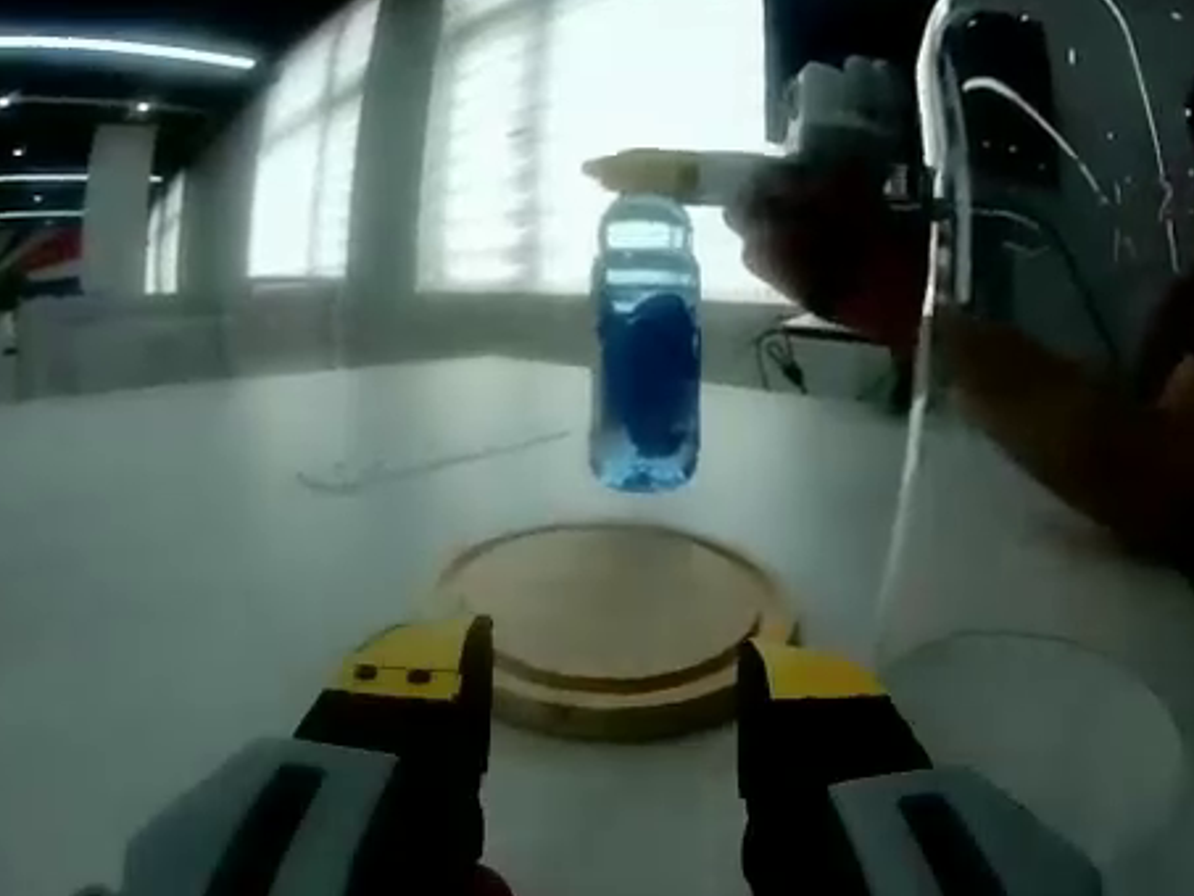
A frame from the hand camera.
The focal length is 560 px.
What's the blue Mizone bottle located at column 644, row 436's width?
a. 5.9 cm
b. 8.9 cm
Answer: a
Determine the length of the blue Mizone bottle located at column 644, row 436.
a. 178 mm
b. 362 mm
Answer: a
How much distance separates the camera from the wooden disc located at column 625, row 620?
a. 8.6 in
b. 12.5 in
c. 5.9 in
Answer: a
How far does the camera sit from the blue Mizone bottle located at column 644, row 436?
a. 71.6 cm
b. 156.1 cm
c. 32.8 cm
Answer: c
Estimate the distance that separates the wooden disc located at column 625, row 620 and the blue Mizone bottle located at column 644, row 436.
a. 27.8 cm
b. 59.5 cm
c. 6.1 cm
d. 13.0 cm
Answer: d
